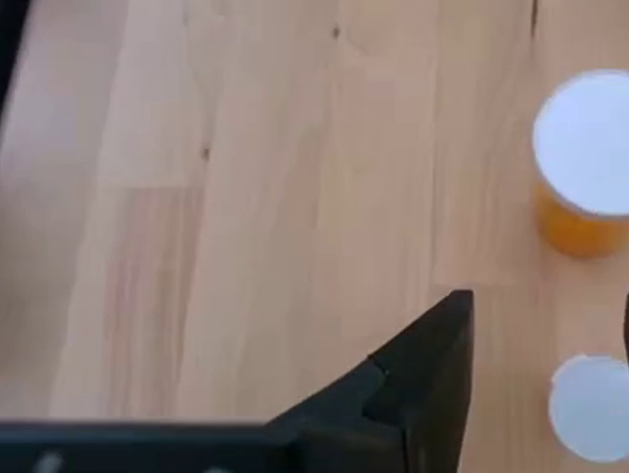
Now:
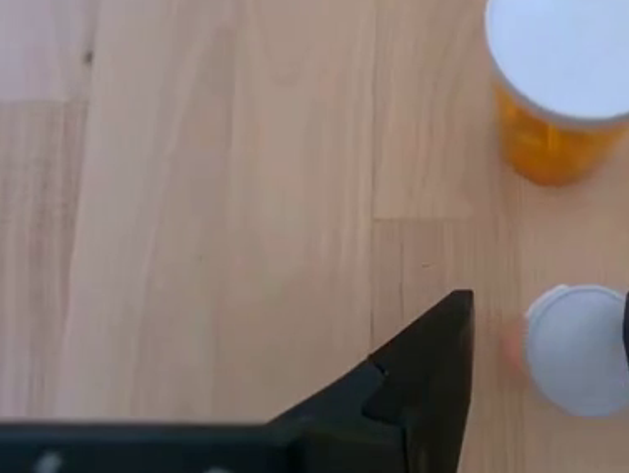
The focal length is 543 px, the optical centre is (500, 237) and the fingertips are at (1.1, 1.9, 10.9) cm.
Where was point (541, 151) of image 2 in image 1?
[573, 236]
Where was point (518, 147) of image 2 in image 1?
[554, 232]
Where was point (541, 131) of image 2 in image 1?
[573, 221]
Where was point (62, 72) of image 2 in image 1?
[185, 164]
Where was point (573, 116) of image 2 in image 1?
[598, 212]
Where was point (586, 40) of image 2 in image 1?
[610, 156]
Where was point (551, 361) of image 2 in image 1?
[570, 412]
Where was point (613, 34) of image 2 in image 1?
out of view
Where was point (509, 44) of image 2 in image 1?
[553, 160]
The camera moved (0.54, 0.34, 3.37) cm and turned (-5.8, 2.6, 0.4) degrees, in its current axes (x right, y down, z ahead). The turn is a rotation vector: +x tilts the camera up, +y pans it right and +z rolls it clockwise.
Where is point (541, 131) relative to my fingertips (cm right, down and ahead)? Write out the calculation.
In image 1: (573, 221)
Lens distortion: small
With the camera's turn undone = (573, 221) rotated by (5.8, -2.6, -0.4) degrees = (548, 165)
Parallax in y = 165 - 131 = 34 px
Pixels from centre = 165 - 237 = -72 px
Depth = (focal length * move down - pixels from centre * move ahead) / parallax = (543 * 0.34 - (-72) * 3.37) / 34 = (184.62 - (-242.64)) / 34 = 427.26 / 34 = 12.6 cm
Right of the camera = (x - centre x) * depth / focal length = (541 - 500) * 12.6 / 543 = 1.0 cm
Down from the camera = (y - centre y) * depth / focal length = (131 - 237) * 12.6 / 543 = -2.5 cm
From the fingertips = (right, down, depth) - fingertips = (1.0, -2.5, 12.6) - (1.1, 1.9, 10.9) = (-0.1, -4.4, 1.7) cm
Is that point where the fingertips would close? no
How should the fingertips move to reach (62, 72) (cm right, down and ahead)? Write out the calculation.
In image 1: (185, 164)
Lens distortion: small
With the camera's turn undone = (185, 164) rotated by (5.8, -2.6, -0.4) degrees = (144, 107)
Parallax in x = 144 - 62 = 82 px
Pixels from centre = 144 - 500 = -356 px
Depth = (focal length * move right - pixels from centre * move ahead) / parallax = (543 * 0.54 - (-356) * 3.37) / 82 = (293.22 - (-1199.72)) / 82 = 1492.94 / 82 = 18.2 cm
Right of the camera: about -14.9 cm
Down from the camera: about -5.6 cm
From the fingertips = (right, down, depth) - fingertips = (-14.9, -5.6, 18.2) - (1.1, 1.9, 10.9) = (-16.0, -7.5, 7.3) cm
Is that point where the fingertips would close? no
